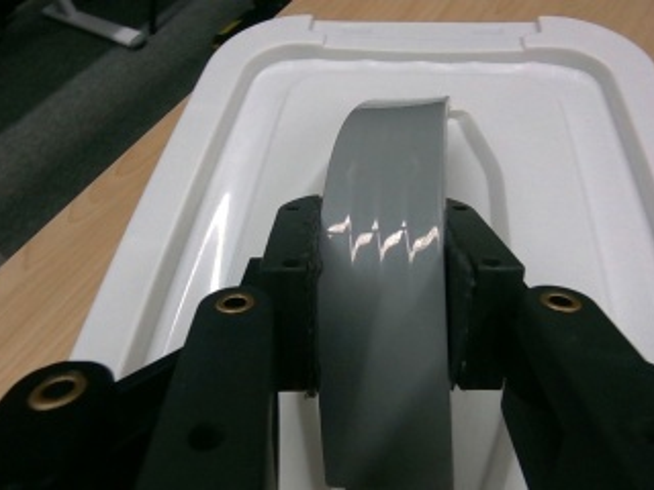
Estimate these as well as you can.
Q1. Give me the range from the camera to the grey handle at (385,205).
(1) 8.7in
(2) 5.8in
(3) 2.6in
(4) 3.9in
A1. 4

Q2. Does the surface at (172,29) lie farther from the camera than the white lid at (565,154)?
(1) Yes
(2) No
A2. 1

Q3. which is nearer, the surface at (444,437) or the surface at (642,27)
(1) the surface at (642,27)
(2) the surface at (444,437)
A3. 2

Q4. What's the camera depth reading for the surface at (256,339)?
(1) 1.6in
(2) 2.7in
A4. 2

